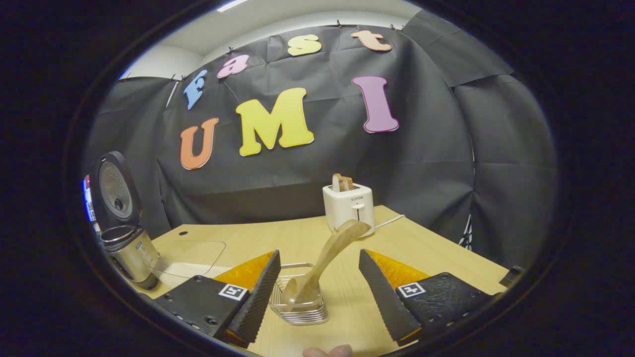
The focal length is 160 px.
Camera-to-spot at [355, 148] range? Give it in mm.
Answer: about 620mm
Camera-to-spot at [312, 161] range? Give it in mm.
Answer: about 652mm
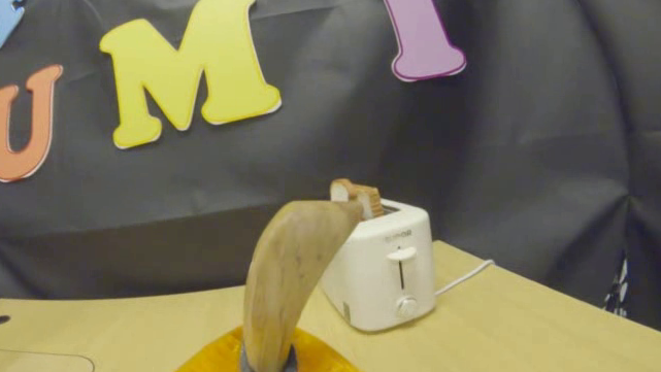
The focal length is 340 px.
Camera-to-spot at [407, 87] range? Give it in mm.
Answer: about 588mm
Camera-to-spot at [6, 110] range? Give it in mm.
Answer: about 564mm
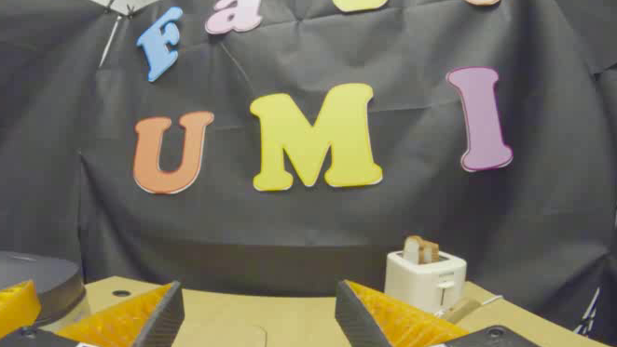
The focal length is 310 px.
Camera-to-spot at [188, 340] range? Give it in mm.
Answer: about 442mm
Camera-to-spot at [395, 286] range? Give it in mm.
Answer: about 638mm
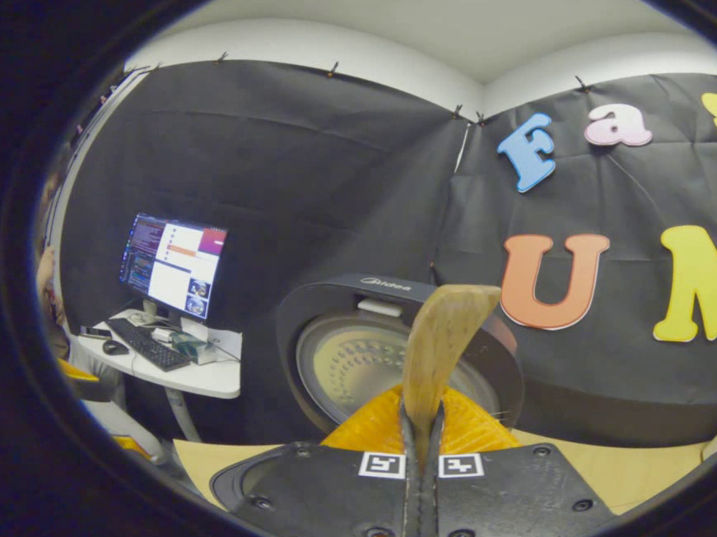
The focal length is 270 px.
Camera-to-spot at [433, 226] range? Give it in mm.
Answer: about 1064mm
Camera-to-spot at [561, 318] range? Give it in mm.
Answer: about 550mm
